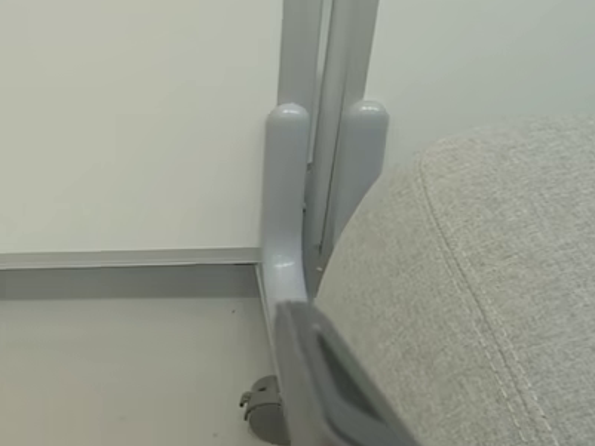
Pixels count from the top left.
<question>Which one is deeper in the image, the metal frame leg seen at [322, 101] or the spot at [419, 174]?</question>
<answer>The metal frame leg seen at [322, 101]</answer>
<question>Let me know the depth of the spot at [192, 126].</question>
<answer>27.0 inches</answer>
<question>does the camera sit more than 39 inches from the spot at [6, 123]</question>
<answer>No</answer>
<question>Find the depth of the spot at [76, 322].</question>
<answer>29.8 inches</answer>
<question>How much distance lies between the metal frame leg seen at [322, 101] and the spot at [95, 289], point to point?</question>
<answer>12.9 inches</answer>
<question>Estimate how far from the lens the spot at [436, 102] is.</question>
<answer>28.1 inches</answer>
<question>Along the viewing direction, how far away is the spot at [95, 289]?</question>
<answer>31.8 inches</answer>
